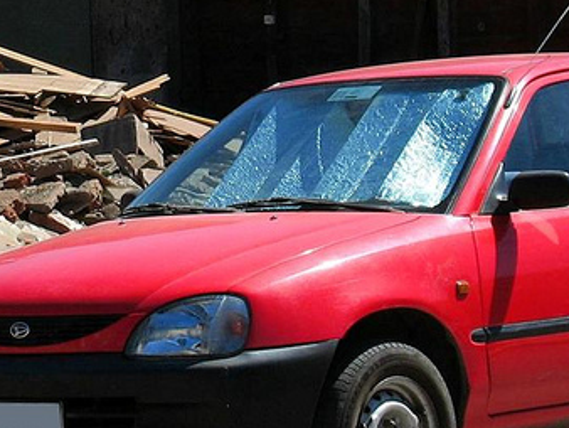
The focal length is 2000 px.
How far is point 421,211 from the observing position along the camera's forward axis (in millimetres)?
7021

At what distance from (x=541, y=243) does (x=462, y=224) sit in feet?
1.15

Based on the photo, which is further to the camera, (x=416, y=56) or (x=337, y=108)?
(x=416, y=56)

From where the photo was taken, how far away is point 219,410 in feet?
20.7

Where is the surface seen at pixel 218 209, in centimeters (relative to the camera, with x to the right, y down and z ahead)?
(-25, -2, 745)

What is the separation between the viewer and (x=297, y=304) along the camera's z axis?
6390 mm

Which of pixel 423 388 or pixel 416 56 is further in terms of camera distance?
pixel 416 56

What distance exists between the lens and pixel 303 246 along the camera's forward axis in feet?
21.7

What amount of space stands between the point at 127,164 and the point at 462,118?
23.3 ft

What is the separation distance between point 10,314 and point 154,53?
39.6 feet

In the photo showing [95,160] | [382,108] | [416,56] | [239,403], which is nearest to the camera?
[239,403]

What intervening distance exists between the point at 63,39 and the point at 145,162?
5.58 m

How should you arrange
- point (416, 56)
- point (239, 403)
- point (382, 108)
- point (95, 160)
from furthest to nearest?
point (416, 56) > point (95, 160) > point (382, 108) > point (239, 403)

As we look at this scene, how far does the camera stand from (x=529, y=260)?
7080 mm

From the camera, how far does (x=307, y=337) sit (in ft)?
21.0

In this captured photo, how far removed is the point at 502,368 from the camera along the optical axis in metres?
6.96

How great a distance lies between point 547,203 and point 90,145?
7936 millimetres

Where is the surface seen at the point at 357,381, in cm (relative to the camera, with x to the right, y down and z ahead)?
(24, 54, 646)

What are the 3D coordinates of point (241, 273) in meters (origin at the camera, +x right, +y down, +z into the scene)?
(-0.14, 0.19, 6.44)

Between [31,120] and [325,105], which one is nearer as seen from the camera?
[325,105]

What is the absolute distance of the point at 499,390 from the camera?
275 inches

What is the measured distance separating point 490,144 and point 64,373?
1.80 m

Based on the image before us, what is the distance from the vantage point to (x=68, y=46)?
19.7 meters
